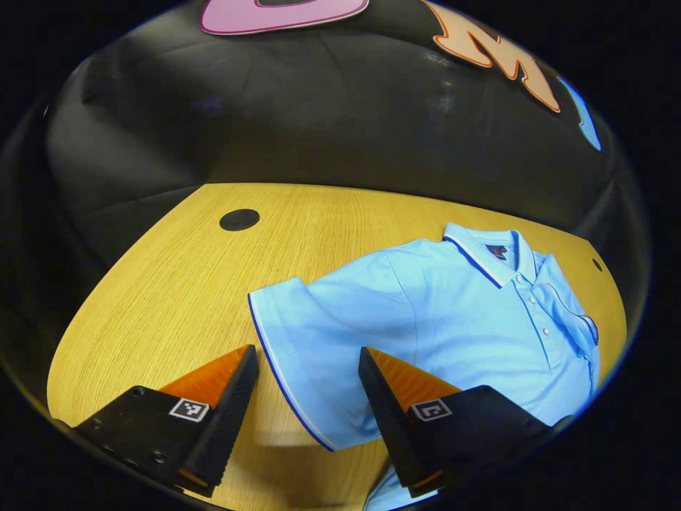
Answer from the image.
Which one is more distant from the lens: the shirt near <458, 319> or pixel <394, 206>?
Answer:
pixel <394, 206>
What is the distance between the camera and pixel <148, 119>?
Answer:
210 millimeters
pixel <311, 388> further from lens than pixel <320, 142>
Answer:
no
